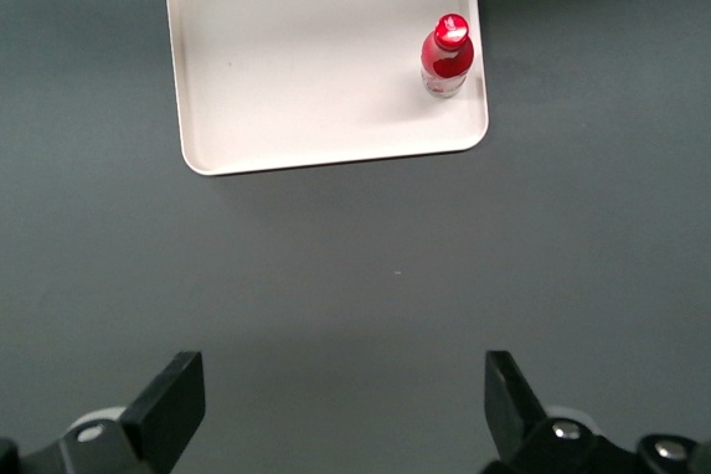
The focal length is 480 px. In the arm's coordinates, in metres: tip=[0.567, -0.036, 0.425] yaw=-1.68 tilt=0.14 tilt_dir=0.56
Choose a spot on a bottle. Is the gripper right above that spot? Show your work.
Bottle: at (446, 55)
Where the gripper would land: (395, 232)
Error right in the picture ≈ 0.055 m
Error up in the picture ≈ 0.173 m
Picture right, in the arm's axes = (cos(yaw), sin(yaw)) = (cos(-1.68), sin(-1.68)) = (-0.109, -0.994)
Picture up, in the arm's axes = (-sin(yaw), cos(yaw)) = (0.994, -0.109)
Move = error right × picture right + error up × picture up = 0.055 × (-0.109, -0.994) + 0.173 × (0.994, -0.109) = (0.166, -0.074) m
Target = tip + move = (0.567, -0.036) + (0.166, -0.074) = (0.733, -0.110) m
Distance to move = √(0.166² + (-0.074)²) = 0.182 m
Lined up (within 0.02 m)? 0.182 ≥ 0.02, so no
